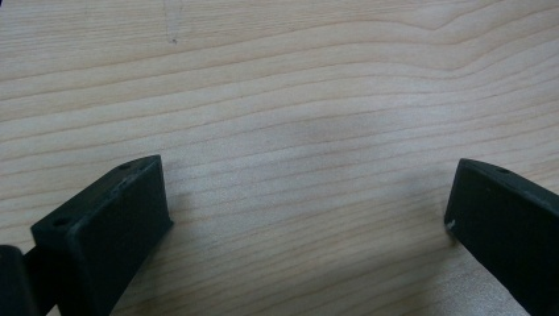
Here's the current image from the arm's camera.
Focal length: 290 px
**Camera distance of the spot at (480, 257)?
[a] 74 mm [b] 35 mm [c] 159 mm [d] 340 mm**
[a] 74 mm

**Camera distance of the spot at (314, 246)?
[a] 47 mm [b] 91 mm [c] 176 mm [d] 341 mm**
[b] 91 mm

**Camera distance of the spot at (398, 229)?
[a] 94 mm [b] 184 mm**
[a] 94 mm

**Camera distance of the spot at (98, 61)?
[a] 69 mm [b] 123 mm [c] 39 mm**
[b] 123 mm

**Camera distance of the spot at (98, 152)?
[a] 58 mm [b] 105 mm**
[b] 105 mm

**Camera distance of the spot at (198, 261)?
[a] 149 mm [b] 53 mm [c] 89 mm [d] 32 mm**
[c] 89 mm

